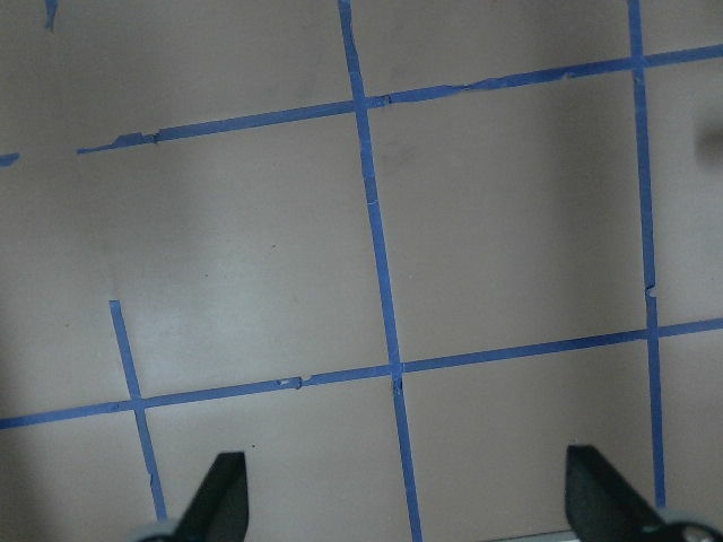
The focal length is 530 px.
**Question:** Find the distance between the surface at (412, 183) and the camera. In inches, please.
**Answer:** The camera is 18.2 in from the surface at (412, 183).

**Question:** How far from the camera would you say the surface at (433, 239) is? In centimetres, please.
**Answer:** Its depth is about 47.1 cm.

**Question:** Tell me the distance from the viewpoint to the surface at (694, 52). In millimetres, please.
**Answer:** 442 mm or so.

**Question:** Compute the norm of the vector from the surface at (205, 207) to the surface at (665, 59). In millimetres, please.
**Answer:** Close to 417 mm.

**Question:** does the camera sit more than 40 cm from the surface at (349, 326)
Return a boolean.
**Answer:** true

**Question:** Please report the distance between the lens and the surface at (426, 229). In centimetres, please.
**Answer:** The depth is 46.9 cm.

